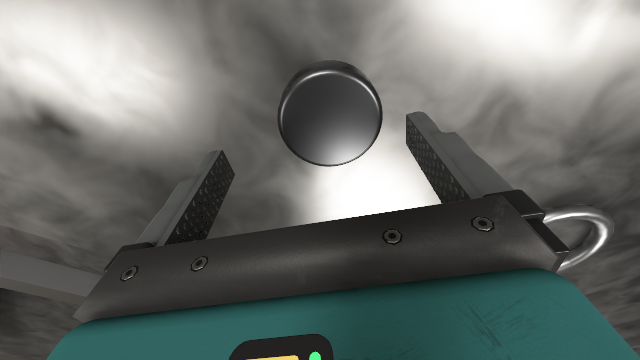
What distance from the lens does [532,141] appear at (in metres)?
0.21

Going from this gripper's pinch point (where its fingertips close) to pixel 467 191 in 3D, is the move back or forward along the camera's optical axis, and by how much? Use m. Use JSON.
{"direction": "back", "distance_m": 0.068}

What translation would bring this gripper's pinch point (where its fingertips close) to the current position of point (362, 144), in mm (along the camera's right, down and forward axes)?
(31, -2, 4)

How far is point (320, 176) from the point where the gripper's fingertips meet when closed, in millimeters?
83

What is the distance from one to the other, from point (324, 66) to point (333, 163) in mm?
60

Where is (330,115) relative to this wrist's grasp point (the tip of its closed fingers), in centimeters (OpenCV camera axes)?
(1.0, -1.7, -0.8)

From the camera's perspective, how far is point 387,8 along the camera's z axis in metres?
0.15

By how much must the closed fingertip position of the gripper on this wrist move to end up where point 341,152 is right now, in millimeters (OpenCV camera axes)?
(18, 3, 7)

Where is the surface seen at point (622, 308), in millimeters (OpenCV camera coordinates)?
(496, 211, 402)

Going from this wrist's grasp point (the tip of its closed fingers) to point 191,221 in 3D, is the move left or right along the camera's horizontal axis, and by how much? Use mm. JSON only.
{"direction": "left", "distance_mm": 54}

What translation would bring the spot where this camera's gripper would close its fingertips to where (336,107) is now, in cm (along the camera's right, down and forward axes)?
(1.3, -2.1, -1.1)

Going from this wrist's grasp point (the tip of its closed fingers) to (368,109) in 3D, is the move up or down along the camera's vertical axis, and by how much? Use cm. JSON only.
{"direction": "up", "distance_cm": 2.0}

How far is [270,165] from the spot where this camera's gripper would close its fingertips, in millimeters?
84

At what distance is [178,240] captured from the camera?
10.0cm

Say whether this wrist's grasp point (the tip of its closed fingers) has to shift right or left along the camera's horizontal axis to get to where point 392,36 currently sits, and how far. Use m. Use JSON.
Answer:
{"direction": "right", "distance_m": 0.052}

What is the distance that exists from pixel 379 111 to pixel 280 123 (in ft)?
0.19

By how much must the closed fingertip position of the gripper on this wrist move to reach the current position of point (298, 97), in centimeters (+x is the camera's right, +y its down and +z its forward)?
(-0.8, -2.5, -1.5)

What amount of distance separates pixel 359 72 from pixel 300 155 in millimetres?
60

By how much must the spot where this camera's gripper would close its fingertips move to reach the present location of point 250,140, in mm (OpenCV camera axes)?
(-55, -13, 57)

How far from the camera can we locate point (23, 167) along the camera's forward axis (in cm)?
22.2
